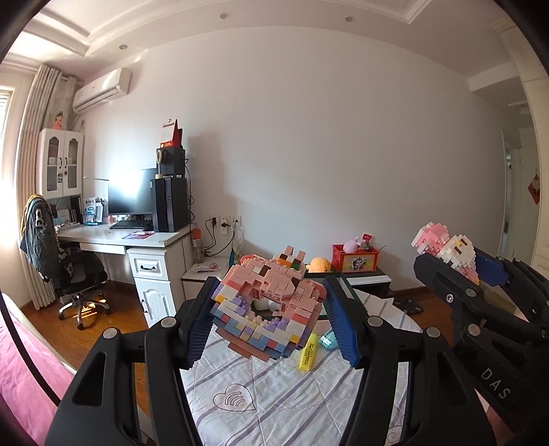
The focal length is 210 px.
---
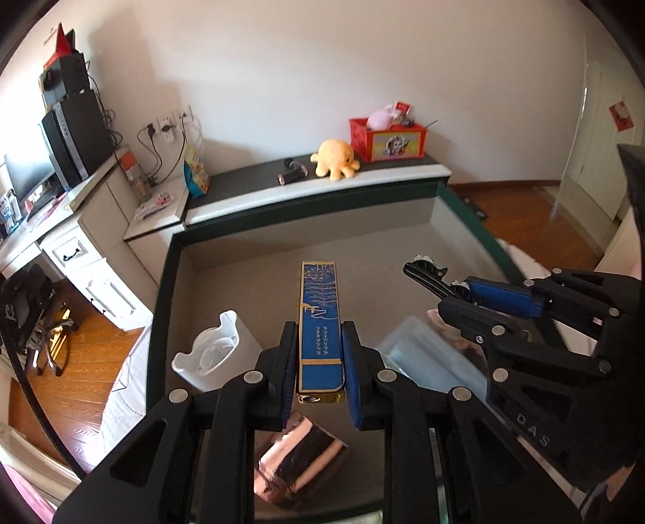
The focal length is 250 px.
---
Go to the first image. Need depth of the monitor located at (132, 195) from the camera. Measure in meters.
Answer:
Around 1.5 meters.
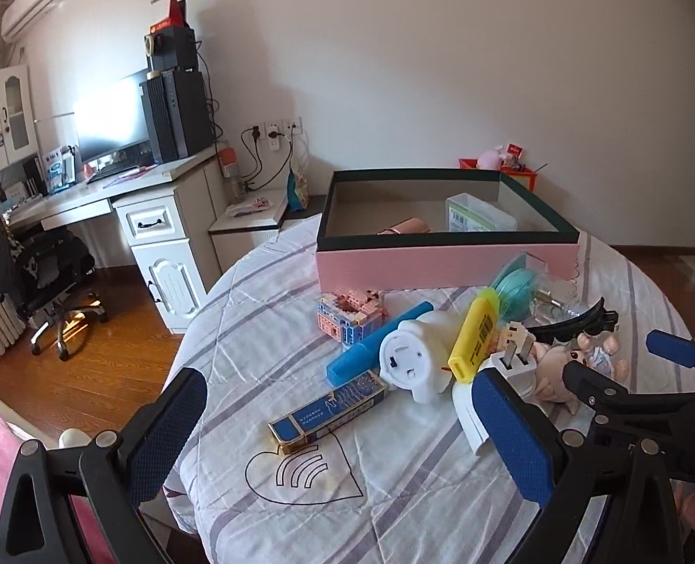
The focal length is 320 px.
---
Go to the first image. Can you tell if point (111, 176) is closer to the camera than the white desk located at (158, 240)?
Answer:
nope
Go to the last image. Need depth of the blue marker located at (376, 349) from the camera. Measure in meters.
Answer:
Depth: 0.2 meters.
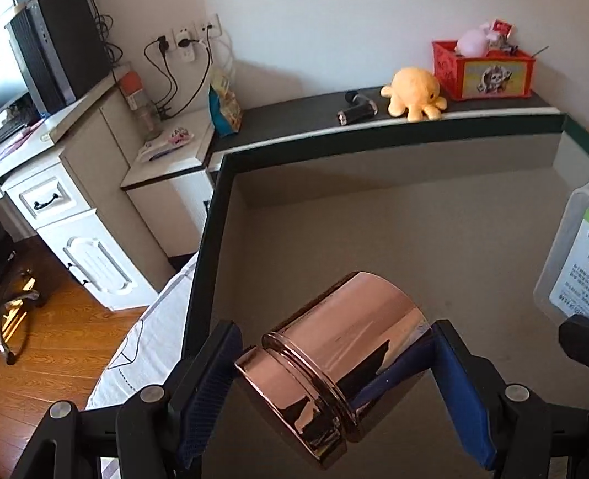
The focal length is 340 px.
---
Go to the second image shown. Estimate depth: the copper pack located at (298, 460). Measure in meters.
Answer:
Roughly 0.1 meters.
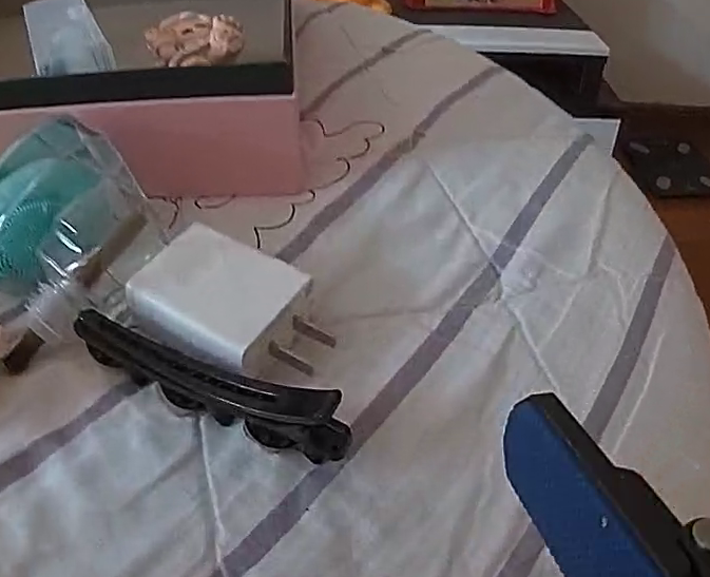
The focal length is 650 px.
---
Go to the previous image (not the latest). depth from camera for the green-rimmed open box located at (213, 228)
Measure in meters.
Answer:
Roughly 0.2 meters from the viewpoint.
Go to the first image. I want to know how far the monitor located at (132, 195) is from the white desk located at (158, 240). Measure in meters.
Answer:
Just about 0.6 meters.
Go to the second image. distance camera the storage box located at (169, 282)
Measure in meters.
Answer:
The storage box located at (169, 282) sits about 0.2 meters away.
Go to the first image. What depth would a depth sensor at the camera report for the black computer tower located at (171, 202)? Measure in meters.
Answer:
The black computer tower located at (171, 202) sits about 1.3 meters away.
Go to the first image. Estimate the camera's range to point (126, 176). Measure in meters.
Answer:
Its depth is about 1.4 meters.
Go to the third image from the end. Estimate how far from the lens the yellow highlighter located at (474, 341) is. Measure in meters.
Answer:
Approximately 0.2 meters.
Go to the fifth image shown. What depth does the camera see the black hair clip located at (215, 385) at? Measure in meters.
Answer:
Close to 0.2 meters.
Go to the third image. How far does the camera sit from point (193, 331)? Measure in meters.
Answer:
0.3 meters, roughly.
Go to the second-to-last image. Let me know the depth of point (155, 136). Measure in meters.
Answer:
Roughly 1.1 meters.
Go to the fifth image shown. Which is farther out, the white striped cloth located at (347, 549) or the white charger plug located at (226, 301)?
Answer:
Farther: the white charger plug
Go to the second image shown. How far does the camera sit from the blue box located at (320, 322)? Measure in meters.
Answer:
About 0.1 meters from the camera.
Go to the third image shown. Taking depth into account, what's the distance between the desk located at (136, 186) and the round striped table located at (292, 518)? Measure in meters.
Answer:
Roughly 1.2 meters in a straight line.
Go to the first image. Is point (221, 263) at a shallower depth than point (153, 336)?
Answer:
nope
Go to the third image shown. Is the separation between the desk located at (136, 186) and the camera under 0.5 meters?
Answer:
nope
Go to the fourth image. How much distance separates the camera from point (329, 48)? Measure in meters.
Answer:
Approximately 1.1 meters.
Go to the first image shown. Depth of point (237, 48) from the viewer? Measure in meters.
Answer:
Its depth is about 1.4 meters.
